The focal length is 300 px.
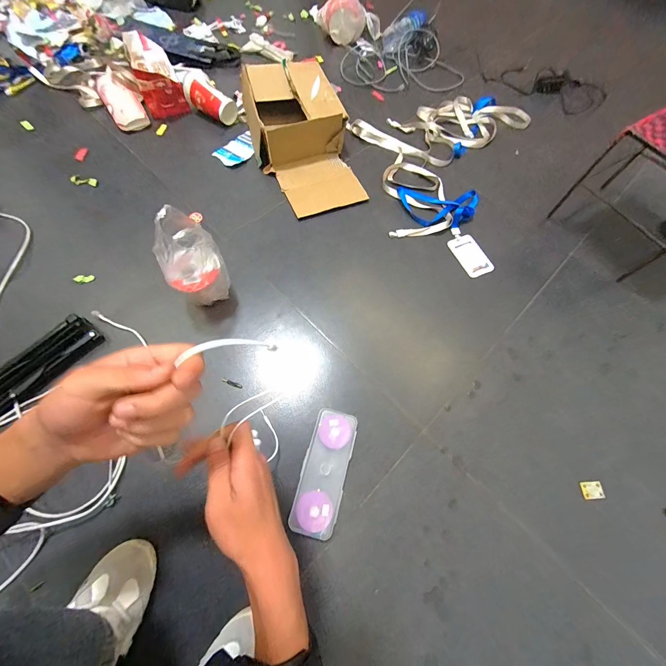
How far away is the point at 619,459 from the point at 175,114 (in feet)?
4.20

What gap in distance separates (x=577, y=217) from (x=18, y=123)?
57.28 inches

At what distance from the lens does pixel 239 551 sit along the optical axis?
25.5 cm

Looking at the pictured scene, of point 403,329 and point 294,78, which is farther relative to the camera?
point 294,78

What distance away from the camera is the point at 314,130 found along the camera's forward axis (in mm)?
720

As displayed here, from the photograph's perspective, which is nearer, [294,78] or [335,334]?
[335,334]

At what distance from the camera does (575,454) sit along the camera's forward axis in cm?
54.7

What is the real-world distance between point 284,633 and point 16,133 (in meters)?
1.20

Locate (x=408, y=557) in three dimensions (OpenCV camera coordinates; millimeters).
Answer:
(121, 358, 474)

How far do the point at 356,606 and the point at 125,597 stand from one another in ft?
1.06

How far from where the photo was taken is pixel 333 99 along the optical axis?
72.7 cm

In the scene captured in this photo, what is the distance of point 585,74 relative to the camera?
96.9 centimetres

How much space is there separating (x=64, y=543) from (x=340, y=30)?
147.8cm

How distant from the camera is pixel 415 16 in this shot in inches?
38.28

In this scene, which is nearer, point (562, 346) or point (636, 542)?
point (636, 542)

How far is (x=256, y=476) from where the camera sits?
27.6 centimetres

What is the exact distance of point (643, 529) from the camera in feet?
1.63

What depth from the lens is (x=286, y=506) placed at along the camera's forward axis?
0.48 meters

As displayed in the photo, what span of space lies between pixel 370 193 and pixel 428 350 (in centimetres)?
43.1

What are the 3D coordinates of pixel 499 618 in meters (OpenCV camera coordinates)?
(0.247, 0.423, 0.442)

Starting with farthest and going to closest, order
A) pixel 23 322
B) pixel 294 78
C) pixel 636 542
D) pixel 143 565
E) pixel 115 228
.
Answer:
pixel 294 78, pixel 115 228, pixel 23 322, pixel 636 542, pixel 143 565

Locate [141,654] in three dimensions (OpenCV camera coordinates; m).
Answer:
(-0.255, 0.428, 0.396)

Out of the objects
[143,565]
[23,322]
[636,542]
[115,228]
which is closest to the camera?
[143,565]
